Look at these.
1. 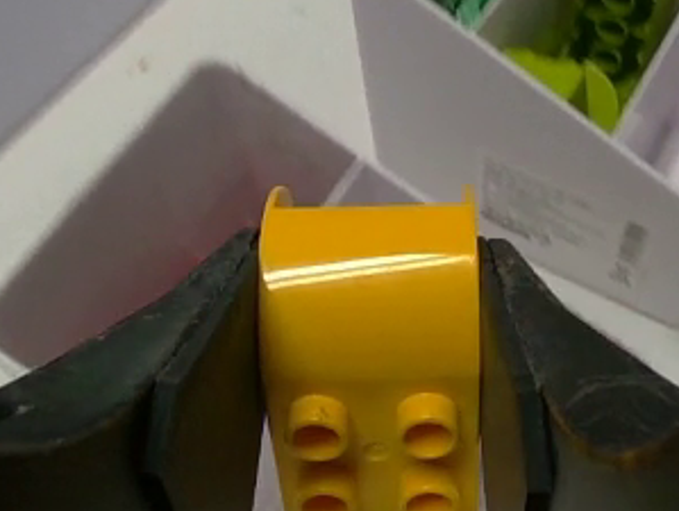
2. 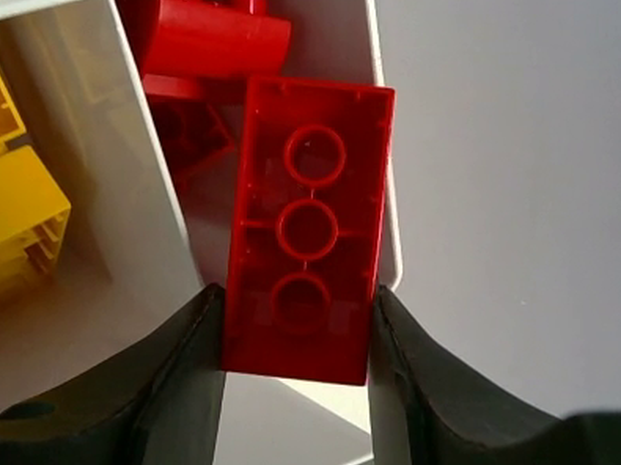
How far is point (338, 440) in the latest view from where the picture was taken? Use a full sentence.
From the look of it, point (338, 440) in the latest view is 20.4 centimetres from the camera.
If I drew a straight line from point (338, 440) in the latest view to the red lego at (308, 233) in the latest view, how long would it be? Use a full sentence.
distance from point (338, 440) in the latest view to the red lego at (308, 233) in the latest view is roughly 9.8 centimetres
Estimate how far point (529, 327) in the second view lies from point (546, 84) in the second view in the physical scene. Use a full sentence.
distance from point (546, 84) in the second view to point (529, 327) in the second view is roughly 14.1 centimetres
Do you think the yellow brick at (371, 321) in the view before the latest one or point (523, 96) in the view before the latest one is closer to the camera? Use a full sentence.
The nearer to the camera, of the yellow brick at (371, 321) in the view before the latest one and point (523, 96) in the view before the latest one, is the yellow brick at (371, 321) in the view before the latest one.
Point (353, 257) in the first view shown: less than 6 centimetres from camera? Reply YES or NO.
NO
